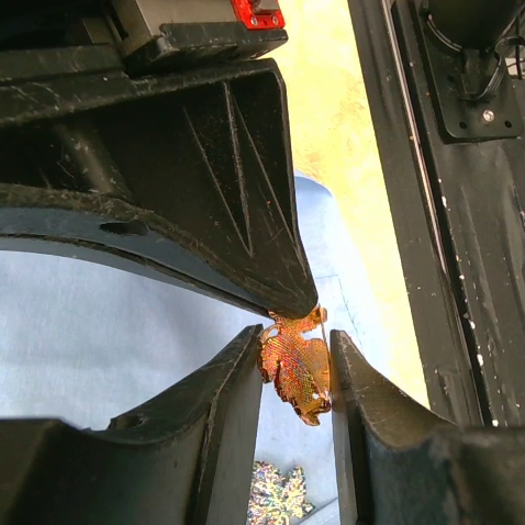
Euclidean distance, fingertips → the orange leaf-shaped brooch? No need to be exact.

14 mm

